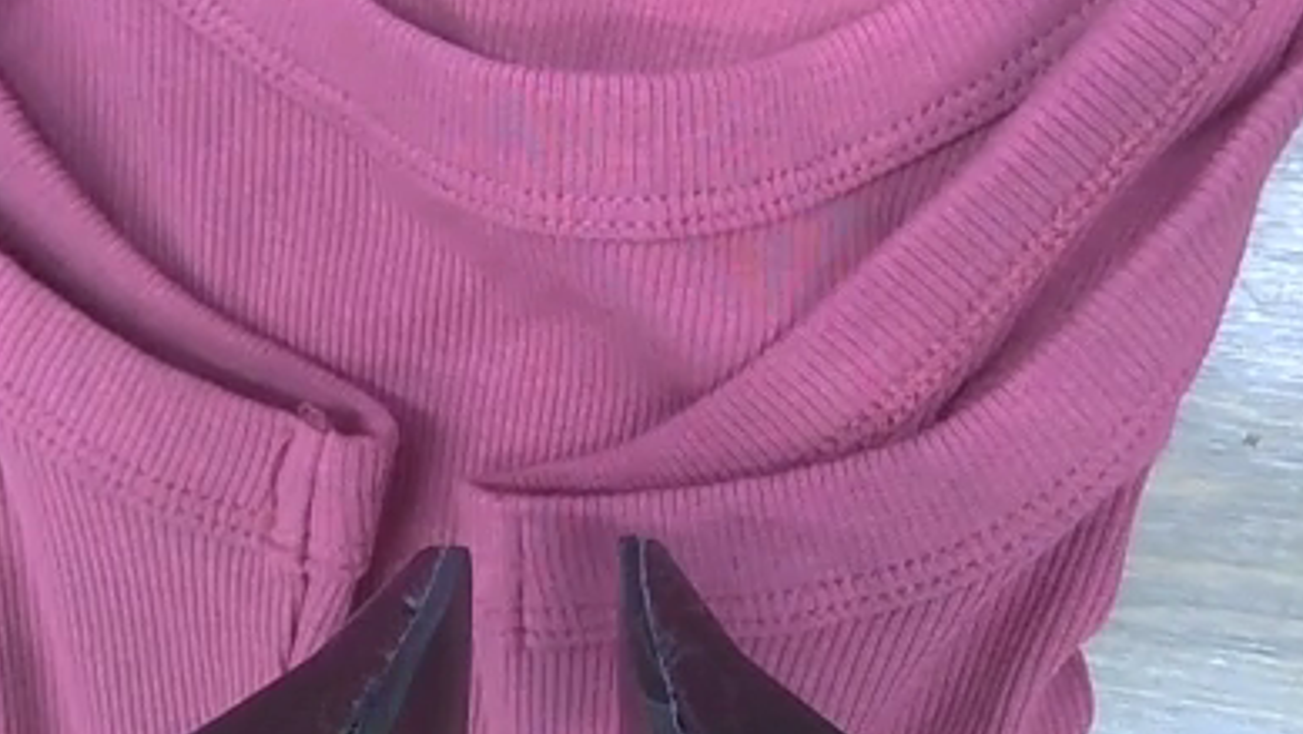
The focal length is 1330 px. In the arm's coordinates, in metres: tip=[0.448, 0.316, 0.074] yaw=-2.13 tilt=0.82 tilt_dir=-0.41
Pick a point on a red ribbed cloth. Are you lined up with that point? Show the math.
Red ribbed cloth: pixel (413, 92)
Where the gripper would land if lowered vertically: (577, 539)
Gap right in the picture ≈ -0.021 m
Gap up in the picture ≈ 0.059 m
Picture right, in the arm's axes = (cos(yaw), sin(yaw)) = (cos(-2.13), sin(-2.13)) = (-0.531, -0.848)
Picture up, in the arm's axes = (-sin(yaw), cos(yaw)) = (0.848, -0.531)
Move = gap right * picture right + gap up * picture up = -0.021 * (-0.531, -0.848) + 0.059 * (0.848, -0.531) = (0.061, -0.014) m
Goal = tip + move = (0.448, 0.316) + (0.061, -0.014) = (0.509, 0.302) m
Length of the move = sqrt(0.061^2 + (-0.014)^2) = 0.063 m
Lined up (within 0.02 m)? 0.063 >= 0.02, so no
